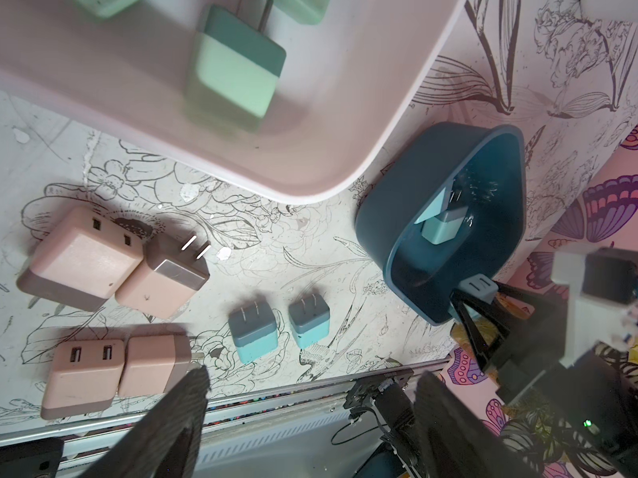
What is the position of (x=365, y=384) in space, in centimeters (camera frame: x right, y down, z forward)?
(8.7, 25.7, 51.4)

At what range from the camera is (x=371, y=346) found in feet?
1.503

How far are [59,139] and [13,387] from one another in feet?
0.577

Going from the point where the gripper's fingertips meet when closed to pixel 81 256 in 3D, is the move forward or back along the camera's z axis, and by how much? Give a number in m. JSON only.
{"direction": "forward", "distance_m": 0.046}

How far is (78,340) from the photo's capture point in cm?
19.2

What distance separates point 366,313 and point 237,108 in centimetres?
32.0

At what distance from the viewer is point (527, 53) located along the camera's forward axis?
0.282 m

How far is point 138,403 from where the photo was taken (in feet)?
0.835

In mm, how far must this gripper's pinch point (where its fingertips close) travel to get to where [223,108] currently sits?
130

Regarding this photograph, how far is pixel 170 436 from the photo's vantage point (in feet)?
0.235

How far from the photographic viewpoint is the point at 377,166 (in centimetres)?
25.4

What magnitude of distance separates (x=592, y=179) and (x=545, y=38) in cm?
52.4

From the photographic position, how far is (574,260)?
0.213 metres

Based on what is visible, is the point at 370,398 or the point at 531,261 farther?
the point at 531,261

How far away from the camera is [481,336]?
290 millimetres

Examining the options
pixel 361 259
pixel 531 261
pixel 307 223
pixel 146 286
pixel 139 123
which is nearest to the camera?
pixel 139 123

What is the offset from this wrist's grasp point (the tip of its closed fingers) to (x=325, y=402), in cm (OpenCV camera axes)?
(1.2, 21.6, 37.4)

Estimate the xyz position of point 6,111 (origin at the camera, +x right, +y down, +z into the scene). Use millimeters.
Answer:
(-144, -55, 120)

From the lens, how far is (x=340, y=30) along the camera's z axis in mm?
174

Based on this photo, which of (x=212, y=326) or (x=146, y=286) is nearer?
(x=146, y=286)

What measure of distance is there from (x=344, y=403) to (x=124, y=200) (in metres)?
0.498

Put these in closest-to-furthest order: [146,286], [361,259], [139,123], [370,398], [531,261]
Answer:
[139,123] → [146,286] → [361,259] → [370,398] → [531,261]

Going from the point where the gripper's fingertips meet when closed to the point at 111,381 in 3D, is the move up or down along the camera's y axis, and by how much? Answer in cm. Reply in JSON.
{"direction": "down", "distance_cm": 4.7}

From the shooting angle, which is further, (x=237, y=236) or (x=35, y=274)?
(x=237, y=236)

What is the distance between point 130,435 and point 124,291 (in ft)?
0.416

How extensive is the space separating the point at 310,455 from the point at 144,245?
1.937 feet

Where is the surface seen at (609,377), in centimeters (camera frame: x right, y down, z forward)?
(24.0, 10.7, 22.9)
